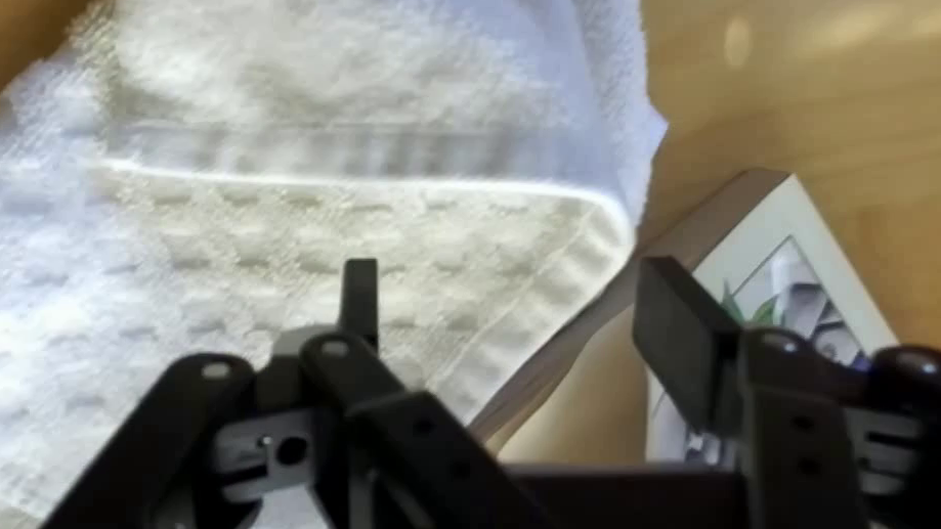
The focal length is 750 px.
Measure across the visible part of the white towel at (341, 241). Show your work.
Actual span ~ 14.7 cm
Edge pixels: (72, 32), (512, 374)
Apparent span = sqrt((512 - 72)**2 + (374 - 32)**2) = 557 px
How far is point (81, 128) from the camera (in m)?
0.192
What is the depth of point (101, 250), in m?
0.198
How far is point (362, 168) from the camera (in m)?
0.172
